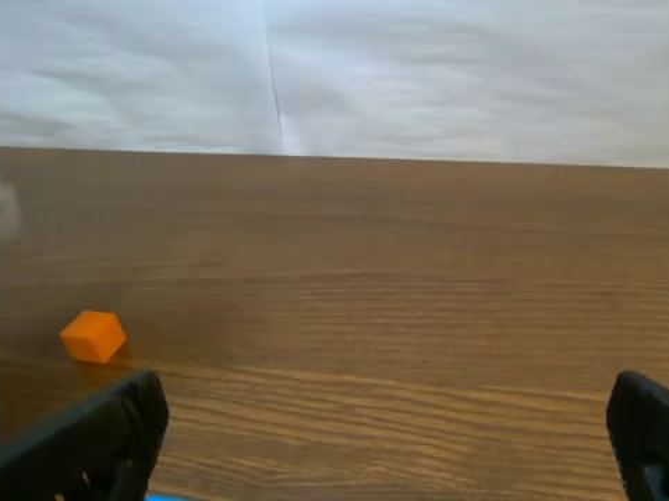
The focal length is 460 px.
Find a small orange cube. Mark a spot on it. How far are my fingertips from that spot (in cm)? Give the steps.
Where the fingertips would meet: at (388, 395), depth ≈ 9.9 cm
Small orange cube: at (91, 336), depth ≈ 32.2 cm
Ahead = object depth - fingertip depth = 32.2 - 9.9 = 22.3 cm
Right of the fingertips ≈ -21.0 cm
Down from the fingertips ≈ 2.7 cm
Straight-line distance = √(ahead² + right² + down²) = √(22.3² + (-21.0)² + 2.7²) = 30.8 cm
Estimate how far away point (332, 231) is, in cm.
48.1
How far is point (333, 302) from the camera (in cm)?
38.8
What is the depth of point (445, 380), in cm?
31.7
